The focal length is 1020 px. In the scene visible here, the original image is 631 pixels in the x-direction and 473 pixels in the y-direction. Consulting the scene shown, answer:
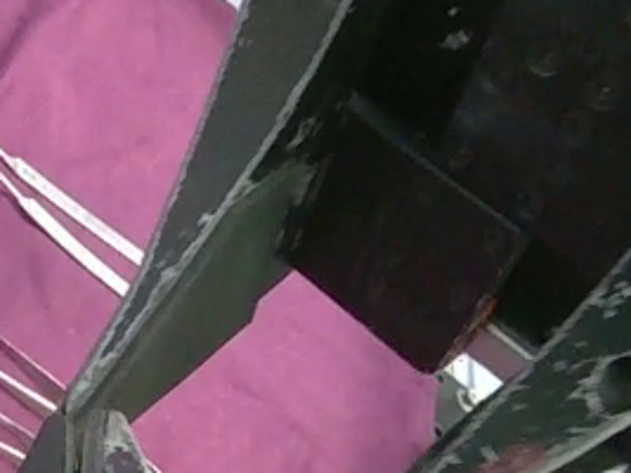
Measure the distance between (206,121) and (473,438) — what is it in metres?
0.070

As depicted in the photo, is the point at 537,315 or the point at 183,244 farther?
the point at 537,315

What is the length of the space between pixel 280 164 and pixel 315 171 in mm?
19

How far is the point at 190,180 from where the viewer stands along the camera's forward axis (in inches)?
7.23

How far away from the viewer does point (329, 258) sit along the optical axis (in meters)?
0.222

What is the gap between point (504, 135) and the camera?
7.14 inches

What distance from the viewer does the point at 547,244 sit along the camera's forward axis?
0.190 meters

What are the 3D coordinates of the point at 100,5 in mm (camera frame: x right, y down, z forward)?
(-118, -127, 558)

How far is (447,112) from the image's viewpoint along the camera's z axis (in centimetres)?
19.3

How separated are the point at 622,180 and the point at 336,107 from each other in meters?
0.049

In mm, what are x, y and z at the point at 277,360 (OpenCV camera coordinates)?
(-20, 62, 512)

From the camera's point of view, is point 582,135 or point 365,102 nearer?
point 582,135

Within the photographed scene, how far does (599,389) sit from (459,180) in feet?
0.155

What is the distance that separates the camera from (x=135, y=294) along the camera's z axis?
0.600 ft

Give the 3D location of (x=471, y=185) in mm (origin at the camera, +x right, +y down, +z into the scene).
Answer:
(26, -9, 191)

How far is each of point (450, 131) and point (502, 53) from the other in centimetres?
1.8

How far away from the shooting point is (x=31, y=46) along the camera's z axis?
0.493 meters

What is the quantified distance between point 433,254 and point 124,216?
0.302 meters

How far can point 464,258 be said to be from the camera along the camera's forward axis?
20.1 centimetres

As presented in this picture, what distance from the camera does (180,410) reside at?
0.442 meters
